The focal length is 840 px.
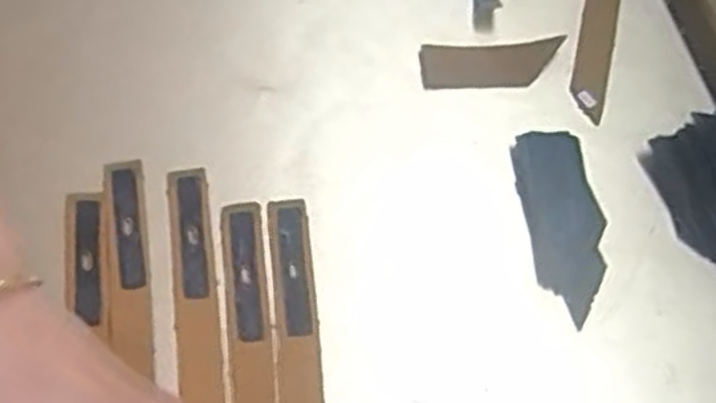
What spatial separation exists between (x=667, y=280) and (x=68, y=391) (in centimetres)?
24.7

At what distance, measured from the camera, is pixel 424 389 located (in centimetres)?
32.8

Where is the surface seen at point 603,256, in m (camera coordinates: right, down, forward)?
(0.099, 0.021, 0.365)

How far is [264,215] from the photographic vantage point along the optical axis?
0.352m

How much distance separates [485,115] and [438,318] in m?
0.098

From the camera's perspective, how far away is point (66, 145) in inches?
13.91

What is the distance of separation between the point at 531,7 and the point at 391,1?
0.066 meters

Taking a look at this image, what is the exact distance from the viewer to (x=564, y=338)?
1.136 ft

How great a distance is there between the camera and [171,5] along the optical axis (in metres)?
0.392

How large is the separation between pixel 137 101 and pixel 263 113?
57 mm

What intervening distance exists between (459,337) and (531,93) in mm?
123

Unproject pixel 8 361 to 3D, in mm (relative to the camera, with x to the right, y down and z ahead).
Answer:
(-93, 42, 219)

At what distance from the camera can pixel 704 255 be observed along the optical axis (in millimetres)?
372

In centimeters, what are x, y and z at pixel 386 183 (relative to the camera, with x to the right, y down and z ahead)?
(1.1, -0.8, 36.7)

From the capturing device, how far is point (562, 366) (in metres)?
0.340

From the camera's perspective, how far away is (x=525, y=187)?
0.374 meters

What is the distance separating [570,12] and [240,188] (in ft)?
0.591

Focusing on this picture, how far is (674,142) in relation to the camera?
385 millimetres
